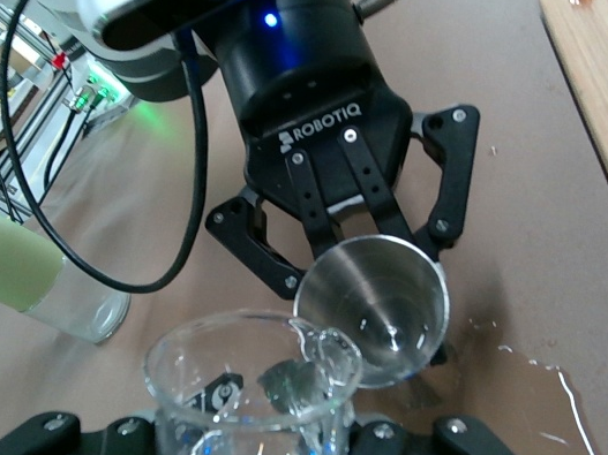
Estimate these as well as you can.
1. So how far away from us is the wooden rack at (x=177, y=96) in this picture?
not in this picture
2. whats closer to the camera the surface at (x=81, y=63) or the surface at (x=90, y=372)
the surface at (x=90, y=372)
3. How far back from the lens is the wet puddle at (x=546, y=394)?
~21.9 cm
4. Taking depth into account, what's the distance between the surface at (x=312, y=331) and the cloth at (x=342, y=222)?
not in this picture
